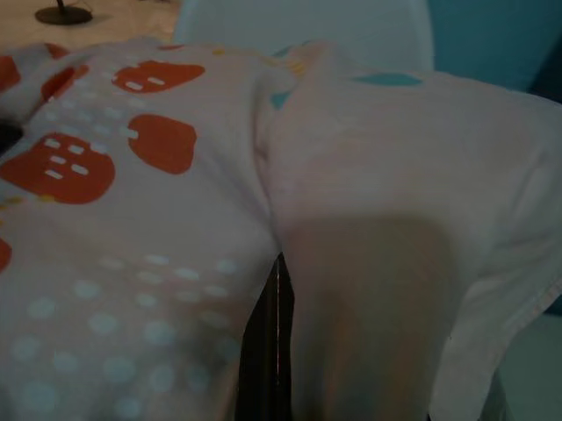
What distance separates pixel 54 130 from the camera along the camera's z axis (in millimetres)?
134

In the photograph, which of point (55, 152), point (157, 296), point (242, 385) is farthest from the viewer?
point (55, 152)

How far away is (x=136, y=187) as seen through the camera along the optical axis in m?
0.115

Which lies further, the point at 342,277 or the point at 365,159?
the point at 365,159

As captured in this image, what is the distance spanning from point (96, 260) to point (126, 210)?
19mm

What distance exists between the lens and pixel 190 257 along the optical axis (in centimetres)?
10.4

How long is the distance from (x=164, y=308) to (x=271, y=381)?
3.9 centimetres

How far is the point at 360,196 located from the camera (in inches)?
3.33

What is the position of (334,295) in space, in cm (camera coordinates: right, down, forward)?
(1.1, 1.7, 7.0)

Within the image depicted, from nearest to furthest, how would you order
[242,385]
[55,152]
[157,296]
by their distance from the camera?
[242,385]
[157,296]
[55,152]

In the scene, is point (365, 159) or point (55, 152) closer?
point (365, 159)

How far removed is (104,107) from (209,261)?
0.076m

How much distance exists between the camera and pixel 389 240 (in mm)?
75

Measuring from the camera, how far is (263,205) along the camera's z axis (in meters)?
0.108

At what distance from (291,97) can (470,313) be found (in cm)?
9.7

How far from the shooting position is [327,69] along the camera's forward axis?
13.3cm

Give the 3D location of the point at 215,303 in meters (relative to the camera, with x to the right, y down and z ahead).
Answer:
(-0.017, 0.026, 0.097)

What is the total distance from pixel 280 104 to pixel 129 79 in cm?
6.3

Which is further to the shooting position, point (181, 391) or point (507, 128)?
point (507, 128)

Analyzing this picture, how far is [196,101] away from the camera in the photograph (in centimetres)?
12.8

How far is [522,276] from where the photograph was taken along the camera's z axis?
12.7 centimetres

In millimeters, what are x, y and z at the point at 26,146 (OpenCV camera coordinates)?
(-93, -22, 132)

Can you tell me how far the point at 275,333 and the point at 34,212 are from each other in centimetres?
8.5
